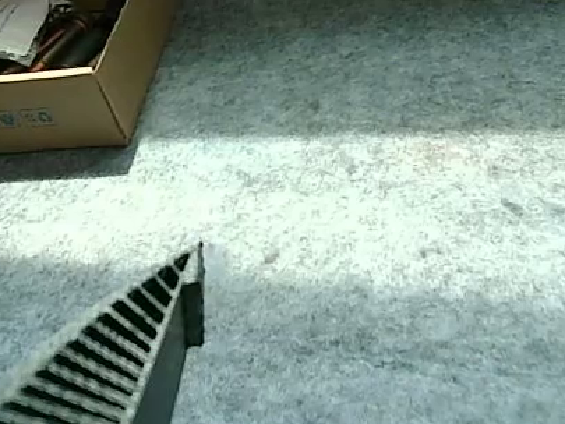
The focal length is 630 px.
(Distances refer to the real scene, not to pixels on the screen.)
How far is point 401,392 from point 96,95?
189mm

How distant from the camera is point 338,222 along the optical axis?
268 mm

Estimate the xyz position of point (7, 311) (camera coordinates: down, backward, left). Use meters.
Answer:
(0.043, -0.267, 0.118)

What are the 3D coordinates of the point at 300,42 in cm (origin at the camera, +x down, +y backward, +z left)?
(-9.6, -35.2, -1.0)

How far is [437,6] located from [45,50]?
231mm

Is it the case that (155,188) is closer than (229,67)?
Yes

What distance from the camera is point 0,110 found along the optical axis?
1.012 ft

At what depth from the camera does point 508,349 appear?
0.223 meters

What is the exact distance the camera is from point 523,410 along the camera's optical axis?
0.210 m

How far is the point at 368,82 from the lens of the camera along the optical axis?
320 mm

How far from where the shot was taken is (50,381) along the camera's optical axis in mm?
89

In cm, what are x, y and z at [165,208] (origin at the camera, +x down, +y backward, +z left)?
(-0.1, -29.0, 5.4)

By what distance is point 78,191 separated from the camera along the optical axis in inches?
12.04

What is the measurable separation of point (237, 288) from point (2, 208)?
5.39 inches

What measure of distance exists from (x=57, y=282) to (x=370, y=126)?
159 mm

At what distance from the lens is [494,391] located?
0.215 metres

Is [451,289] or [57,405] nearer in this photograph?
[57,405]

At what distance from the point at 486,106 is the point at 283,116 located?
3.72 inches

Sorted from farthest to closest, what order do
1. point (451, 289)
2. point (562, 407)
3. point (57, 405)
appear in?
point (451, 289), point (562, 407), point (57, 405)

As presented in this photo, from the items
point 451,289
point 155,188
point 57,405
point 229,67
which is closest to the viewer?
point 57,405

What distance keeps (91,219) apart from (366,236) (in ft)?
0.421

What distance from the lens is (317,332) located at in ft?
0.781

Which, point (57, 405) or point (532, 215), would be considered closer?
point (57, 405)
